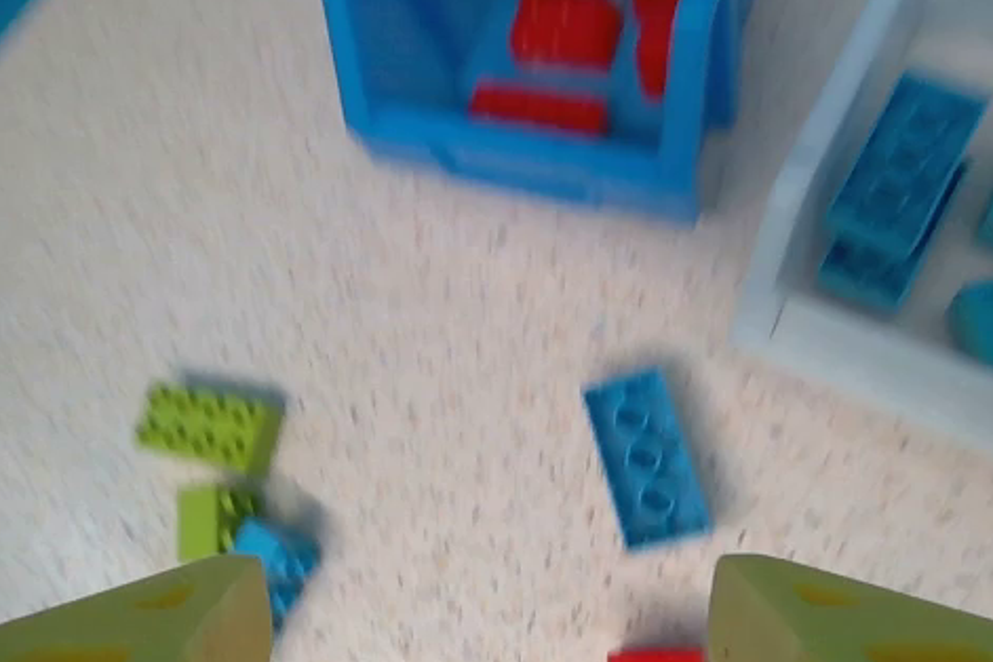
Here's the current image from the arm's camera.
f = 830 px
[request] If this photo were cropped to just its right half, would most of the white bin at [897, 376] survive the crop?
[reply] yes
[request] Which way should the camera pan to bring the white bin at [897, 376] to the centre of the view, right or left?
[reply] right
